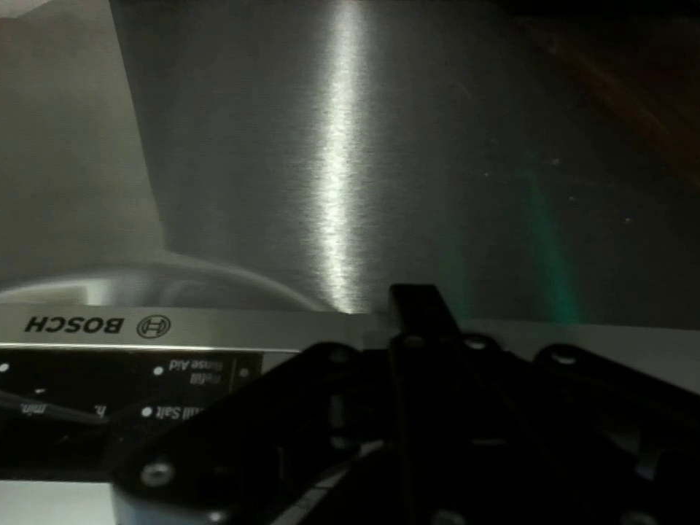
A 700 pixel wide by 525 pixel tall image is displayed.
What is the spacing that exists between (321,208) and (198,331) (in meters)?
0.121

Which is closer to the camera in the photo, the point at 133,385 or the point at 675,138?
the point at 133,385

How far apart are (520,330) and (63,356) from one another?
159 millimetres

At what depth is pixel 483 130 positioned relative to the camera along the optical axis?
37.7 centimetres

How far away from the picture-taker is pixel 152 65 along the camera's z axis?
479 millimetres

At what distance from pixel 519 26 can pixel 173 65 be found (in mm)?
398

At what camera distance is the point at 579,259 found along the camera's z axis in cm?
25.9

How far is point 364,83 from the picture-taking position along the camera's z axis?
451mm

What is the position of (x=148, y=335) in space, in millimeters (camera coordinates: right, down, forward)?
(-69, 25, 180)

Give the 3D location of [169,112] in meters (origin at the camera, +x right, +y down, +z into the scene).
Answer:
(-0.134, -0.111, 0.388)

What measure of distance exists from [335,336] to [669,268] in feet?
0.548

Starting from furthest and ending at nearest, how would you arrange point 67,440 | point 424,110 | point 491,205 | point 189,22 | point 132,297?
point 189,22 > point 424,110 > point 491,205 > point 132,297 > point 67,440

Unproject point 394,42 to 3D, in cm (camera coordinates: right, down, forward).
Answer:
(4.5, -22.9, 56.2)

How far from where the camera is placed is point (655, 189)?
12.52 inches

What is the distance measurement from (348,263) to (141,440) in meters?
0.124

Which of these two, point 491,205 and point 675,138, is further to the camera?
point 675,138

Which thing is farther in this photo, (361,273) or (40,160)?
(40,160)

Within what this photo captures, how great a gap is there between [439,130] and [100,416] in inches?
11.46

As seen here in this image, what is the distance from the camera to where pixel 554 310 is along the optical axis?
0.752ft

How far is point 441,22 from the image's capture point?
0.639 meters

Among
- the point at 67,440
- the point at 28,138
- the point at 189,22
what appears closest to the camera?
the point at 67,440

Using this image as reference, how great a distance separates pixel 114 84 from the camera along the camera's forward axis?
436 millimetres

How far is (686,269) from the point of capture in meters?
0.256
